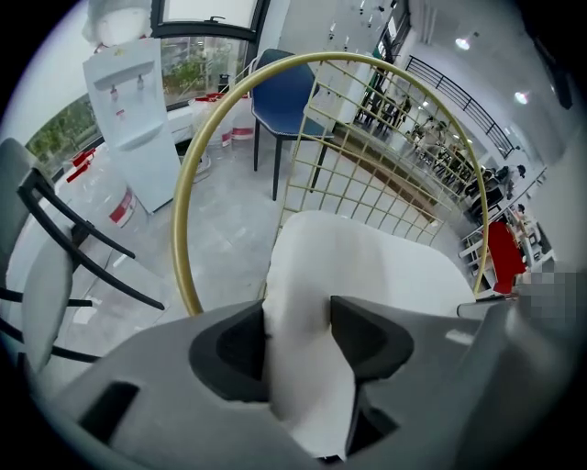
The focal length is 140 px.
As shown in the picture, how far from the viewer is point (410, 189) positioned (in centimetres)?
140.3

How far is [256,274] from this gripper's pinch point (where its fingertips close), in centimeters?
55.1

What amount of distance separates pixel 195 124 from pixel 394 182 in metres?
1.976

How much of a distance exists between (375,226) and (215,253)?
1082 mm

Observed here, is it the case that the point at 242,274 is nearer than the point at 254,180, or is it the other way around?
the point at 242,274

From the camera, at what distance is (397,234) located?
3.359 ft

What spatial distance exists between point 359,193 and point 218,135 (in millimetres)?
1204

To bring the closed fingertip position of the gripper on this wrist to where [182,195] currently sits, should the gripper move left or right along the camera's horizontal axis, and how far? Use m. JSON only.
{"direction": "left", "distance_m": 0.094}

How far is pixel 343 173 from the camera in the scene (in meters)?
1.295

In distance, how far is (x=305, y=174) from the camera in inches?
43.56

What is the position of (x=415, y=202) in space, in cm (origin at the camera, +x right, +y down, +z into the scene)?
(142.2, -36.4, 135.4)

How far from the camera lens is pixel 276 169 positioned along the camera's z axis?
69.9 cm

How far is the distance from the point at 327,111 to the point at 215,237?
5.388 ft

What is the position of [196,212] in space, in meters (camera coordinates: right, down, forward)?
(-0.567, -0.115, 0.686)

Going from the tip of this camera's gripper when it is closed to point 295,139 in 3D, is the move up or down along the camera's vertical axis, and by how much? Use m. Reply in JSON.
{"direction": "up", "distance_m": 0.504}

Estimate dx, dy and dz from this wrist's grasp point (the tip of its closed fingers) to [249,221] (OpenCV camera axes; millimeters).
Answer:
(-271, -114, 633)

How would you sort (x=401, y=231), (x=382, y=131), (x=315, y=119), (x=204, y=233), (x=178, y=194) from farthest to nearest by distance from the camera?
(x=382, y=131) > (x=315, y=119) > (x=401, y=231) > (x=204, y=233) > (x=178, y=194)

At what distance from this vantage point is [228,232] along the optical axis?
0.678 metres

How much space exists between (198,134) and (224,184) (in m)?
0.885

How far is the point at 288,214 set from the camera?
85.7 centimetres

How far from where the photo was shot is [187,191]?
8.8 centimetres

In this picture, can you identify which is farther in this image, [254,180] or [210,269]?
[254,180]

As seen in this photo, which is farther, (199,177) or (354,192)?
(354,192)

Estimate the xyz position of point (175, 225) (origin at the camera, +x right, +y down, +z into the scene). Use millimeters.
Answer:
(-90, -5, 84)

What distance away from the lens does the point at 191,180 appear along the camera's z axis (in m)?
0.089

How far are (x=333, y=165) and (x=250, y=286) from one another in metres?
1.328

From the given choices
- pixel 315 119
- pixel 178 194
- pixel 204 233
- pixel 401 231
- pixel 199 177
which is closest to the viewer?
pixel 178 194
